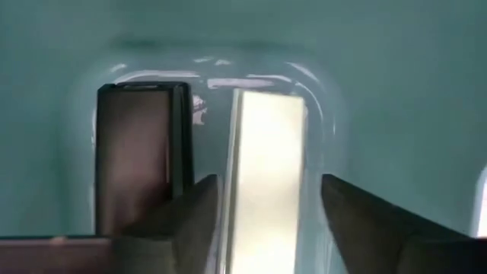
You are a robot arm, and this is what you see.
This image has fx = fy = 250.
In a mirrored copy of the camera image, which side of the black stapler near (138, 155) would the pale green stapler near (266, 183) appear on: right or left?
Left

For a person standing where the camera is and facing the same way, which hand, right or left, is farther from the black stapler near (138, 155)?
Right

